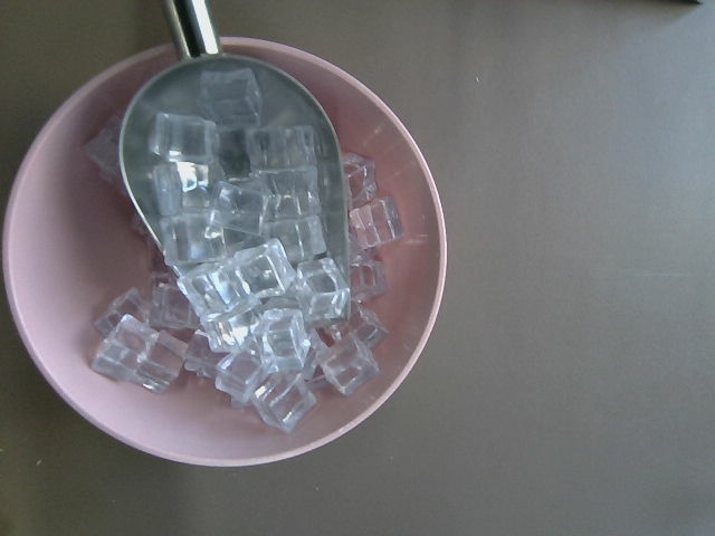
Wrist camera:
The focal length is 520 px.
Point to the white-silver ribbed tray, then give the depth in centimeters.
no white-silver ribbed tray in view
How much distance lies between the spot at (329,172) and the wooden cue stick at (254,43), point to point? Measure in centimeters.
no wooden cue stick in this image
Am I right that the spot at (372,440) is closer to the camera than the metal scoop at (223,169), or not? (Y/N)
N
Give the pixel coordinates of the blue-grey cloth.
no blue-grey cloth in view
